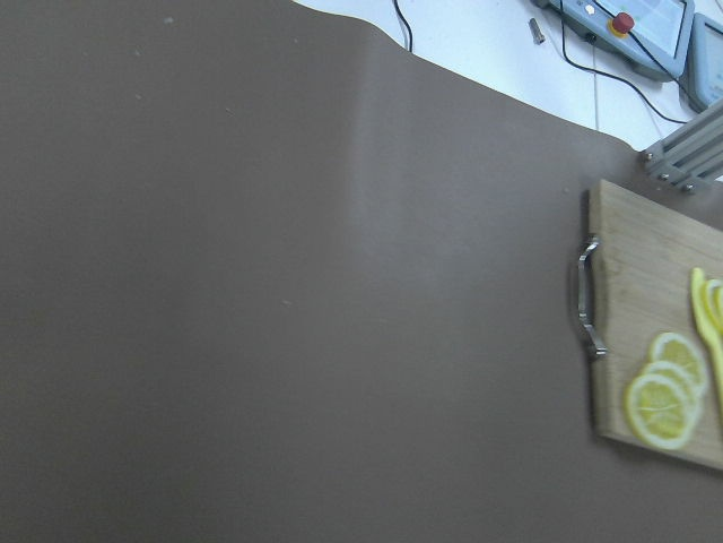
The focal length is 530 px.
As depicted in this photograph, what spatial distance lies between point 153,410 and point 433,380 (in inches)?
7.43

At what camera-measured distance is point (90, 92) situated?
0.37m

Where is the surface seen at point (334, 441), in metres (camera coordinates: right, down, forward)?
(-0.018, 0.108, 0.341)

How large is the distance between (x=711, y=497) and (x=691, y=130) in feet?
1.09

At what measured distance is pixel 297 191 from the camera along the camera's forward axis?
15.68 inches

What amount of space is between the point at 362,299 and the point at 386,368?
0.05 m

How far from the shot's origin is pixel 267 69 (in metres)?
0.43

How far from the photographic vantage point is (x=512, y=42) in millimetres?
726

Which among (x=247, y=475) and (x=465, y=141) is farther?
(x=465, y=141)

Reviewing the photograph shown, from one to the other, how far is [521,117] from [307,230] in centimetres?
26.4

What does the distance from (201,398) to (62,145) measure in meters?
0.19

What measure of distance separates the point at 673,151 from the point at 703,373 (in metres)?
0.22

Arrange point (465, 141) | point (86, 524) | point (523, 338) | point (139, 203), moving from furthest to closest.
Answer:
point (465, 141) → point (523, 338) → point (139, 203) → point (86, 524)

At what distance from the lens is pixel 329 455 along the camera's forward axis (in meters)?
0.34

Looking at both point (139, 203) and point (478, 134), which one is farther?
point (478, 134)

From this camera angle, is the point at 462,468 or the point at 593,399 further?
the point at 593,399

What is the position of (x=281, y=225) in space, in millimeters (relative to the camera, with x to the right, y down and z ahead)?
(-59, -36, 384)

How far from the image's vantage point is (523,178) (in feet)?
1.60

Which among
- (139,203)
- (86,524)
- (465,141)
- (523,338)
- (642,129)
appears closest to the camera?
(86,524)

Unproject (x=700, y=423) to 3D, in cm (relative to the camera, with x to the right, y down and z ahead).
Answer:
(27.8, 12.2, 43.0)

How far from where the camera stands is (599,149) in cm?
54.0

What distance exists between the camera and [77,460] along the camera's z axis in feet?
0.94

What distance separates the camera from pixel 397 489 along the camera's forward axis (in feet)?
1.13
